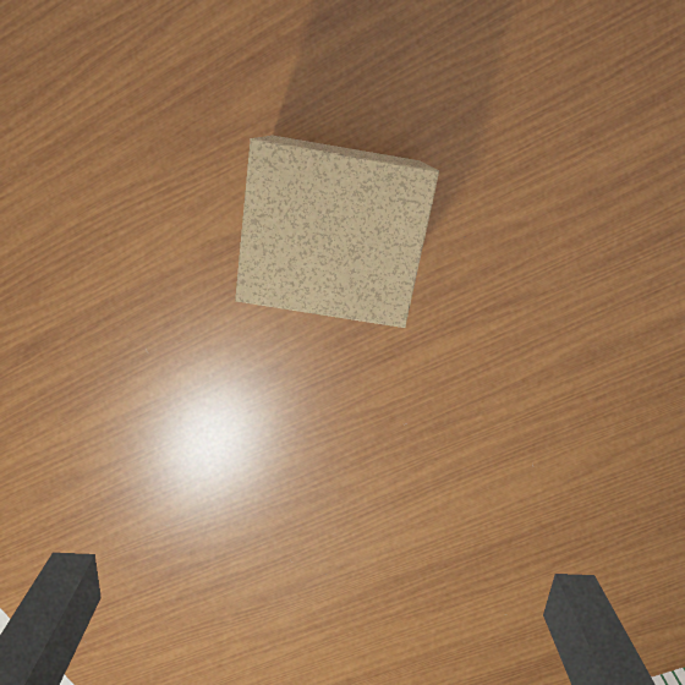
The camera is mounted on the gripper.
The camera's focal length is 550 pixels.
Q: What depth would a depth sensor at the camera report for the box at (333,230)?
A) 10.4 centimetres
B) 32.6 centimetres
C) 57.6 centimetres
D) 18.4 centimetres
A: B)
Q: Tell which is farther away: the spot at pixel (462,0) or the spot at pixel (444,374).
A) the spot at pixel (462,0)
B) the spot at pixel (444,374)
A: B)
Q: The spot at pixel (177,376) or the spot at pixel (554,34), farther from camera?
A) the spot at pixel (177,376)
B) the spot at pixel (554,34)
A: A)
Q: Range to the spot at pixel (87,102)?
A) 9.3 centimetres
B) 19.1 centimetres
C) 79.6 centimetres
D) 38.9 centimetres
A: D)
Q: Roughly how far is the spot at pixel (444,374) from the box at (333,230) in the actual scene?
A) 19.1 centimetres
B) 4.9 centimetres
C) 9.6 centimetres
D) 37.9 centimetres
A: A)
